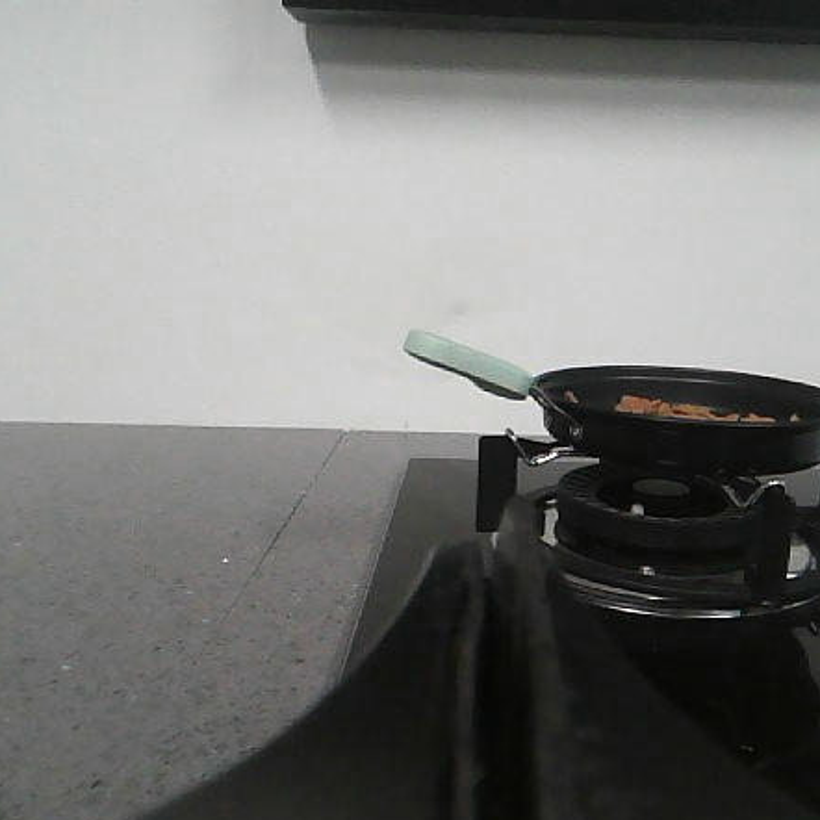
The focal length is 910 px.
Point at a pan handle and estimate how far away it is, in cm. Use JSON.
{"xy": [488, 371], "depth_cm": 41.2}
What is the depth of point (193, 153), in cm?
69.5
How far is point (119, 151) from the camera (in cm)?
69.2
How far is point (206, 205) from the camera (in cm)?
70.4
